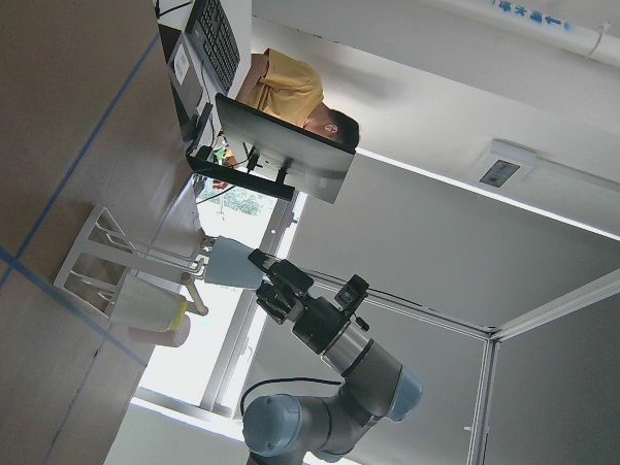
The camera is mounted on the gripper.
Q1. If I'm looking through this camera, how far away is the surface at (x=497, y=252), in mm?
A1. 2868 mm.

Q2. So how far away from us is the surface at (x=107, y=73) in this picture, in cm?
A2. 62.4 cm.

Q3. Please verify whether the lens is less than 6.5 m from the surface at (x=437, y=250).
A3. Yes.

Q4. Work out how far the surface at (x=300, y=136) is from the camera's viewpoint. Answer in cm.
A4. 100.7 cm.

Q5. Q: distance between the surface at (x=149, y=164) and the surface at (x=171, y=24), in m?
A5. 0.344 m.

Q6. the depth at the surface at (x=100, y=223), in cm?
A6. 73.4 cm.

